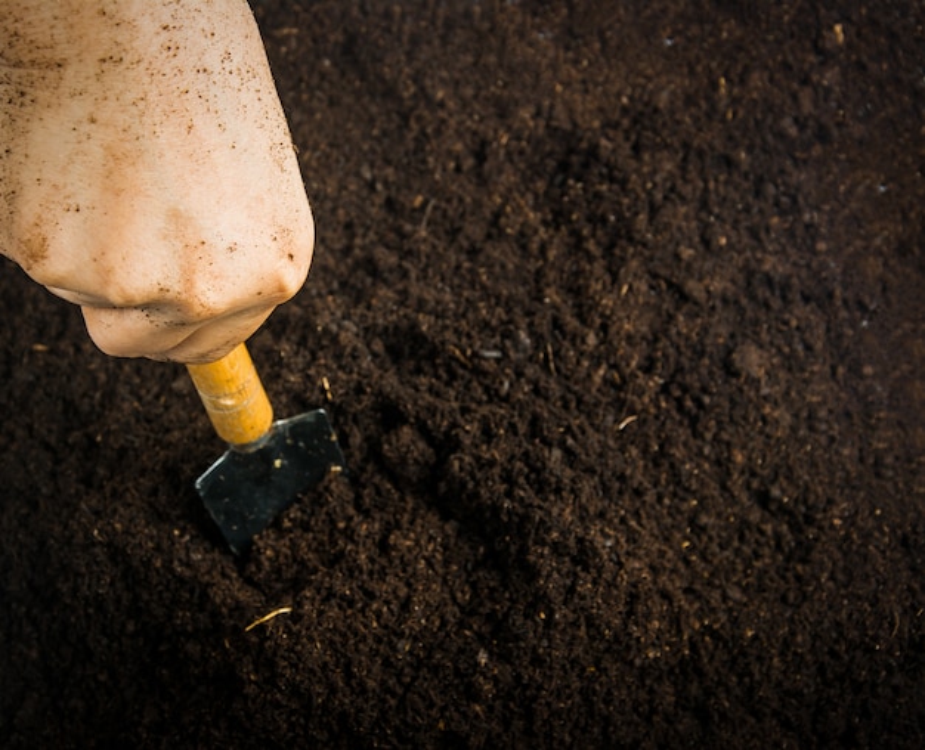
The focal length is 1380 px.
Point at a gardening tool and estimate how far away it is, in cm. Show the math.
Position in the image: (257, 449)
Endpoints: (237, 347), (271, 520)
Size in the image = √((271 − 237)² + (520 − 347)²) = 176 px
Physical size ≈ 6.1 cm
Depth = focal length × physical size / size in the image = 1380 × 6.1 / 176 = 47.8 cm
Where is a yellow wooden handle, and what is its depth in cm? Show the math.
Position in the image: (234, 397)
Endpoints: (217, 360), (253, 442)
Size in the image = √((253 − 217)² + (442 − 360)²) = 90 px
Physical size ≈ 2.8 cm
Depth = focal length × physical size / size in the image = 1380 × 2.8 / 90 = 42.9 cm
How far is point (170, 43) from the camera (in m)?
0.333
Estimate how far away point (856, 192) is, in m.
0.562
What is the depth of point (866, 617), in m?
0.487
